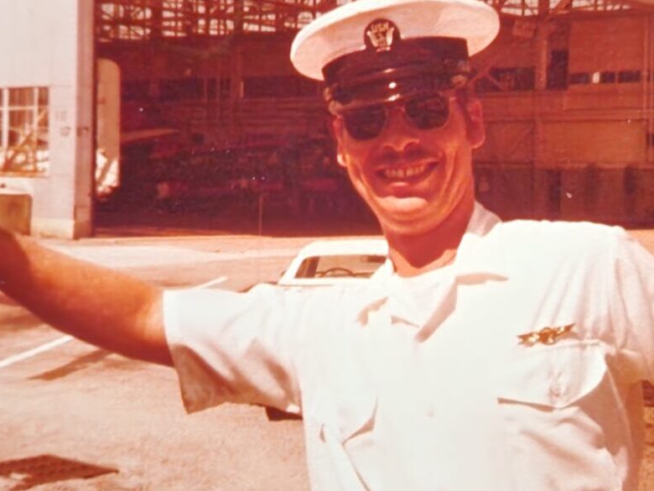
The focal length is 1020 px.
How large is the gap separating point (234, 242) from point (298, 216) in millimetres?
10701

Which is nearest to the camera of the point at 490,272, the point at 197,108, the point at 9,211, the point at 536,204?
the point at 490,272

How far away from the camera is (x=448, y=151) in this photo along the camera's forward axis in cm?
129

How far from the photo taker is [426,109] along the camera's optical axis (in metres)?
1.28

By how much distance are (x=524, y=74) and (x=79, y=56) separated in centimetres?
2086

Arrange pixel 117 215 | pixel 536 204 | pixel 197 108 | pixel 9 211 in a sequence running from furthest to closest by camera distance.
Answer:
pixel 197 108, pixel 536 204, pixel 117 215, pixel 9 211

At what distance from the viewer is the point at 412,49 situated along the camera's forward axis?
1.31 m

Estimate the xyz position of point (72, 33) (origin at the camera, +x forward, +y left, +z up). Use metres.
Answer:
(3.64, 0.91, 0.76)

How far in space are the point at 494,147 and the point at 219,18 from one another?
983 cm

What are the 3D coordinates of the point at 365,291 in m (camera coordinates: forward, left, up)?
(1.34, -0.05, -0.06)

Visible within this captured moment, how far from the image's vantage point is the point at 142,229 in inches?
323

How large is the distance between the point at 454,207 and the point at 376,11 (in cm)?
27

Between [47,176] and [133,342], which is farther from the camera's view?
[47,176]

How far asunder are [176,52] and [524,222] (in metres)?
18.2

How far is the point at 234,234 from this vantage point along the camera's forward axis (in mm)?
11669

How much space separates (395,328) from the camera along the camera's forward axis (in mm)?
1283

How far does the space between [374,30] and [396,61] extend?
5cm

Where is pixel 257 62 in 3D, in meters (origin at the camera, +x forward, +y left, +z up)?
(25.97, 1.77, 4.67)

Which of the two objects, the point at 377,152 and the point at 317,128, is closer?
the point at 377,152

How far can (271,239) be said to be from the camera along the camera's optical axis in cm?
1254

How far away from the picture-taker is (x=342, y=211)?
1882 cm

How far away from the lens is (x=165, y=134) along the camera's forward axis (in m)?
22.1

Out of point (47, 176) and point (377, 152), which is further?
point (47, 176)
